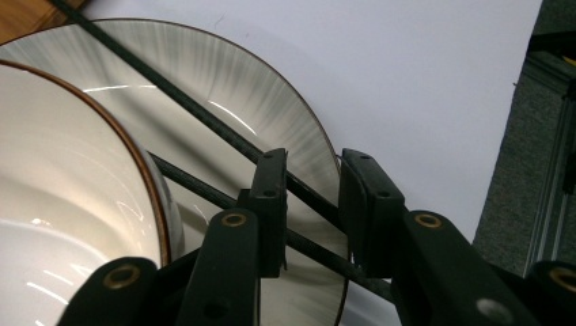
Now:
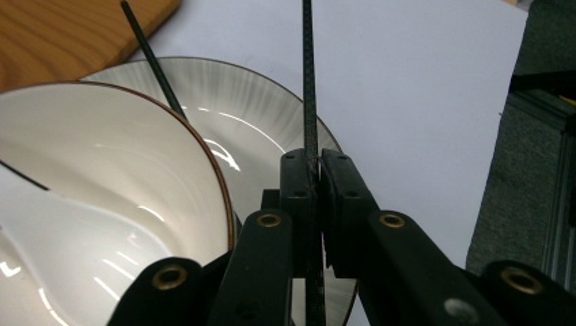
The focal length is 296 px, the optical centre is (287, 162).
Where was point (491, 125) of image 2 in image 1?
[504, 97]
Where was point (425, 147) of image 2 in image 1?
[428, 125]
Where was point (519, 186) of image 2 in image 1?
[516, 154]
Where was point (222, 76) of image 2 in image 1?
[181, 42]
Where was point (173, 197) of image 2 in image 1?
[120, 198]
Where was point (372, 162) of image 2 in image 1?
[366, 144]
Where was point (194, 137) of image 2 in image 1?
[116, 134]
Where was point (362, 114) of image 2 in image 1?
[354, 87]
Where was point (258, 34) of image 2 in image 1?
out of view
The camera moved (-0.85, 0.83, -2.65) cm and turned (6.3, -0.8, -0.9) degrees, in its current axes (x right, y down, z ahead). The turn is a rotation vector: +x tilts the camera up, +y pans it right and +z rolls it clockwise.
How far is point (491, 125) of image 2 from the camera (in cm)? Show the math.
Match in image 1: (504, 97)
Lens distortion: small
Without the rotation = (504, 97) rotated by (-6.3, 0.8, 0.9) degrees = (507, 133)
Parallax in x = 507 − 491 = 16 px
Pixels from centre = 507 − 287 = 220 px
Depth = (focal length × move right − pixels from centre × move ahead) ÷ parallax = (296 × (-0.85) − 220 × (-2.65)) ÷ 16 = (-251.6 − (-583)) ÷ 16 = 331.4 ÷ 16 = 20.7 cm
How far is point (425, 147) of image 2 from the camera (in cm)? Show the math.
Match in image 1: (428, 125)
Lens distortion: small
Without the rotation = (428, 125) rotated by (-6.3, 0.8, 0.9) degrees = (432, 160)
Parallax in y = 160 − 147 = 13 px
Pixels from centre = 160 − 162 = -2 px
Depth = (focal length × move down − pixels from centre × move ahead) ÷ parallax = (296 × 0.83 − (-2) × (-2.65)) ÷ 13 = (245.68 − 5.3) ÷ 13 = 240.38 ÷ 13 = 18.5 cm
